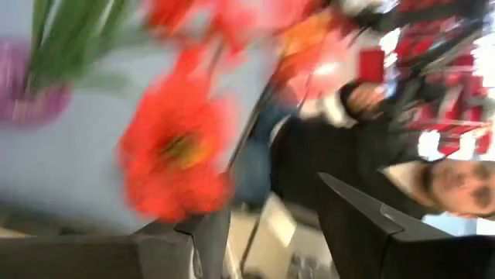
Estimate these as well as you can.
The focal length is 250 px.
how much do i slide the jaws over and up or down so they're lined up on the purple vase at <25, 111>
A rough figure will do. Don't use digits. left twenty-three centimetres and up zero centimetres
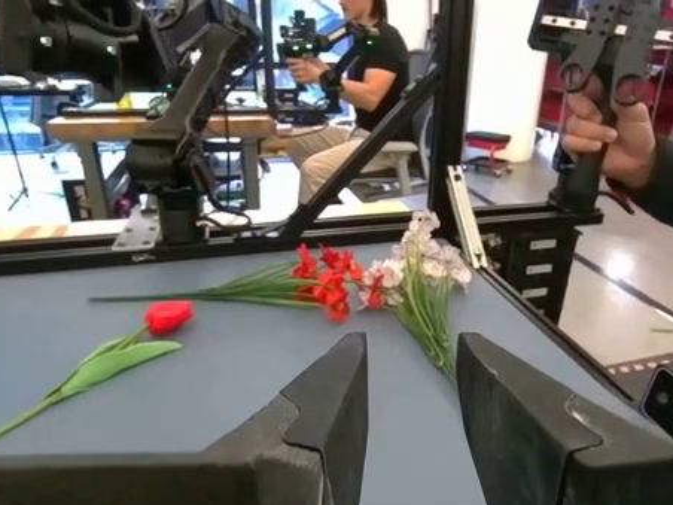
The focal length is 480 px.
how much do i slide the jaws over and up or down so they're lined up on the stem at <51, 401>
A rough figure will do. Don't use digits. left twenty-six centimetres and down seventeen centimetres
